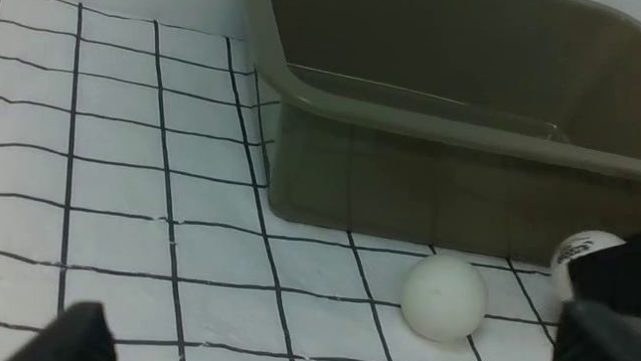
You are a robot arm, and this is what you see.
**Question:** What's the range from the camera to pixel 64,204?
**Answer:** 422 mm.

**Question:** What's the length of the vector from pixel 151,158 to pixel 64,204?
**Answer:** 66 mm.

**Question:** Pixel 151,158 closer than 1000 mm to the lens? (Y/N)
**Answer:** Y.

**Question:** Along the viewing direction, how far away is pixel 616,94?
**Answer:** 634 mm.

**Question:** distance from camera to pixel 285,329?
**Answer:** 404 mm.

